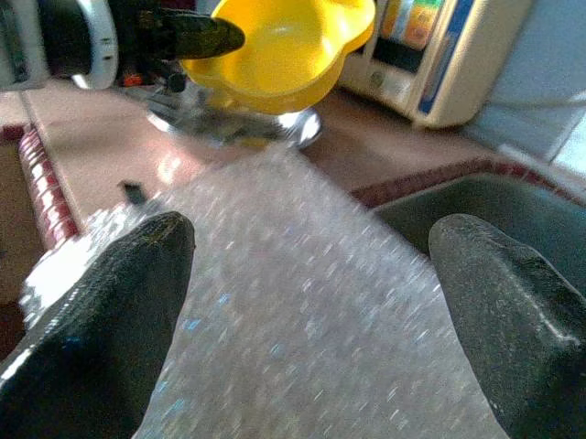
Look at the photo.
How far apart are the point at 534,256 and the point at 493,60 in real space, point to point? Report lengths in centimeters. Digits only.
45.5
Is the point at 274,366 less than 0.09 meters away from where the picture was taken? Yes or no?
No.
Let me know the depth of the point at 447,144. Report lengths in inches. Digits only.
17.8
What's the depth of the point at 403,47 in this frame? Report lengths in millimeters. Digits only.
438
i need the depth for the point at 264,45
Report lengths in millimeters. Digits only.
324
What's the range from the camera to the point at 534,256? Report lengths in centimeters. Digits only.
7.0
